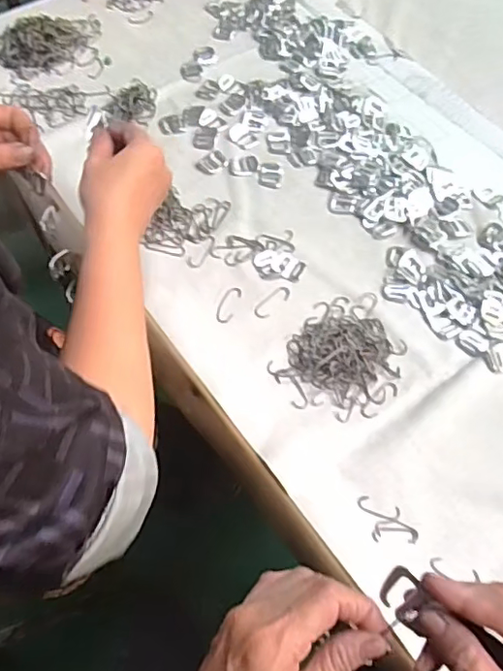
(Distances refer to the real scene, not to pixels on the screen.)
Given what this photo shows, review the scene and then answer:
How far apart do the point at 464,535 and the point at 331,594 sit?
8.66 inches

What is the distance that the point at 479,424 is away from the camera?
49.8 centimetres

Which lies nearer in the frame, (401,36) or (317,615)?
(317,615)

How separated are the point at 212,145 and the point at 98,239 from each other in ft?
0.975

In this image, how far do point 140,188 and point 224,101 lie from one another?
0.321 m

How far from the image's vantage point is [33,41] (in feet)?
2.448

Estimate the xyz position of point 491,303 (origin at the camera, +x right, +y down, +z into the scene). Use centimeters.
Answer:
(23.5, -3.1, 55.2)

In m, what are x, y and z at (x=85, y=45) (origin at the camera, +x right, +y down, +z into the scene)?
(-0.223, -0.391, 0.766)

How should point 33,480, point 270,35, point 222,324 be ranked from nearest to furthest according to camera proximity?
point 33,480
point 222,324
point 270,35

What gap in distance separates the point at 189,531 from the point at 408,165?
734 mm

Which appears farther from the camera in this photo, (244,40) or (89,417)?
(244,40)

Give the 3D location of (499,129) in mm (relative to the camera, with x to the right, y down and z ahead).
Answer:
(307, -255, 699)

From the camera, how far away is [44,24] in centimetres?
75.6

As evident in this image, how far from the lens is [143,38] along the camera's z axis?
785mm

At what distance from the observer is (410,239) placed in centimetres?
59.9

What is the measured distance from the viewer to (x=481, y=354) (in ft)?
1.738

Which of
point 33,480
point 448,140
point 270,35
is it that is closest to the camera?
point 33,480

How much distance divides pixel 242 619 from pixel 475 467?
0.277 meters

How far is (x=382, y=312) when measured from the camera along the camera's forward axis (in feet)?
1.816

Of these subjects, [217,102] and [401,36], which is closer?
[217,102]

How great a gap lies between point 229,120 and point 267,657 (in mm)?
596

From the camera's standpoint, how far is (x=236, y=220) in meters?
0.612

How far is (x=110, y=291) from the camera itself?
1.378ft
